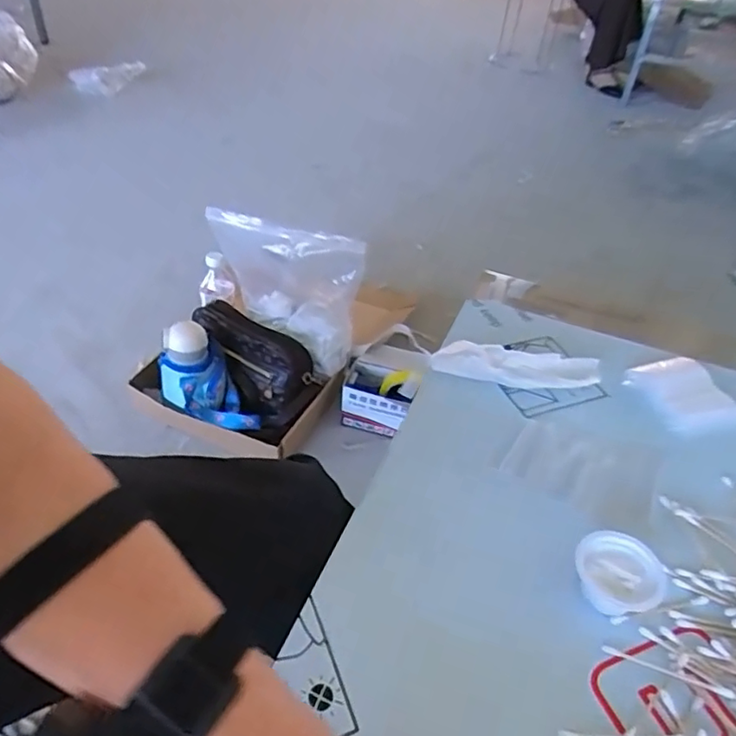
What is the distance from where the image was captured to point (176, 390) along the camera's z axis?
98.3cm

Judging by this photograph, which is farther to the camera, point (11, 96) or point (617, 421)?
point (11, 96)

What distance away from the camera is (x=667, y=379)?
0.535 meters

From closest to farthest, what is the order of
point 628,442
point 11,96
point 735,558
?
point 735,558, point 628,442, point 11,96

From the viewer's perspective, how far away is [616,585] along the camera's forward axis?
37.3cm

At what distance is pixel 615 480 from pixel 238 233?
29.50 inches

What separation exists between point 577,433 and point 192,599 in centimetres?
34.4

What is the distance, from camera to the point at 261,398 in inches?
40.55

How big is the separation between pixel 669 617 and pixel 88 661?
0.342 meters

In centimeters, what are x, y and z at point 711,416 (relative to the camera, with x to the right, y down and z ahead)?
(30.2, 4.3, 51.2)

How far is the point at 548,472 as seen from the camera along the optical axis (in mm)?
451

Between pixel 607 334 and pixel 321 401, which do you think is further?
pixel 321 401

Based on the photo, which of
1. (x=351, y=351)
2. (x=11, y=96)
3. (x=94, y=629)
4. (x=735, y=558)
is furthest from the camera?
(x=11, y=96)

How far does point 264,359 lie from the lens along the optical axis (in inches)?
40.04

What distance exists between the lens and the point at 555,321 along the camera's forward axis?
0.614m

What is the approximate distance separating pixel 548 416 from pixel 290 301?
0.669 metres

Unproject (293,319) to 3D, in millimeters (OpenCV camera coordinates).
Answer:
(-138, -90, 1073)

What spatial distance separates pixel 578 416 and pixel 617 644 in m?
0.197

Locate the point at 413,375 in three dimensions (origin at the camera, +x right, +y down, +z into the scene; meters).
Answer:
(0.080, 0.013, 1.019)

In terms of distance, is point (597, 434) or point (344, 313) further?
point (344, 313)

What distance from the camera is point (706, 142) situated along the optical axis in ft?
7.452

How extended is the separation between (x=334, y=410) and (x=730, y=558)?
0.760 m

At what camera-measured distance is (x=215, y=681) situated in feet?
0.801
